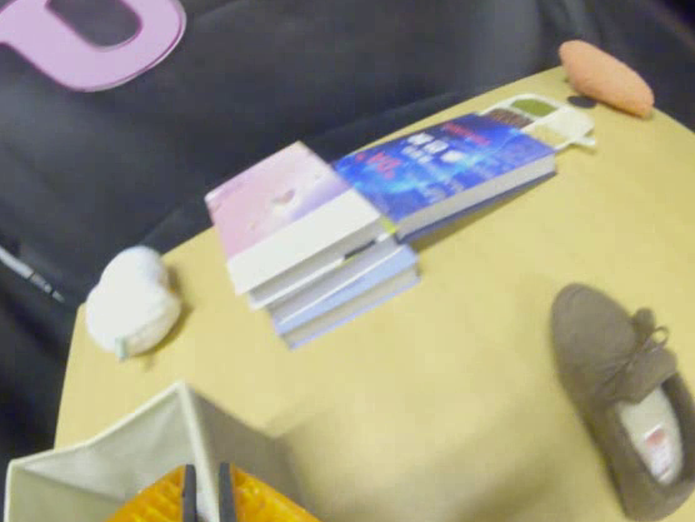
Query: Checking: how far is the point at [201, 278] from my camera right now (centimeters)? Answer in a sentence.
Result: The point at [201, 278] sits 57.9 cm from the camera.
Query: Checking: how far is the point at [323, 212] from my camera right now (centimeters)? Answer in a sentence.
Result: The point at [323, 212] sits 44.0 cm from the camera.
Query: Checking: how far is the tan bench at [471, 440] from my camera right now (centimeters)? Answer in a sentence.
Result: The tan bench at [471, 440] sits 31.7 cm from the camera.
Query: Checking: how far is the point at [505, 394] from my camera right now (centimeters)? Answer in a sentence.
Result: The point at [505, 394] sits 33.8 cm from the camera.
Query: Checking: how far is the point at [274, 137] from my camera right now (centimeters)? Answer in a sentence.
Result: The point at [274, 137] sits 77.6 cm from the camera.
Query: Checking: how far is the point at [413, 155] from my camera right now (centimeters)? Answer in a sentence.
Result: The point at [413, 155] sits 53.8 cm from the camera.
